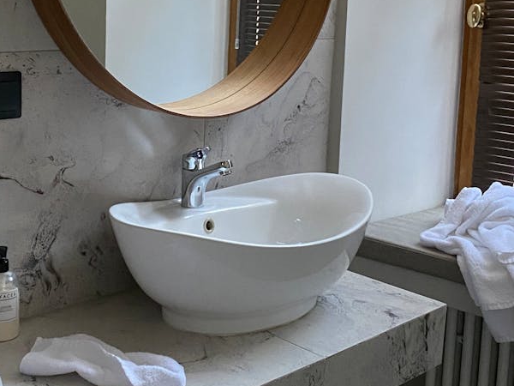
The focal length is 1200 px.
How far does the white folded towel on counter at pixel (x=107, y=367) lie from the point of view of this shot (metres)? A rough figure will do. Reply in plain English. The white folded towel on counter at pixel (x=107, y=367) has a depth from the camera of 1.7 m.
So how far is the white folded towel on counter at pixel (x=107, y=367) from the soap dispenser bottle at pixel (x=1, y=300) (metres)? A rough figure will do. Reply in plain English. distance from the white folded towel on counter at pixel (x=107, y=367) to the soap dispenser bottle at pixel (x=1, y=300) is roughly 0.2 m
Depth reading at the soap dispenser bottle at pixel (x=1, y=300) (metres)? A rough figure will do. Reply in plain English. The soap dispenser bottle at pixel (x=1, y=300) sits 1.9 m from the camera.
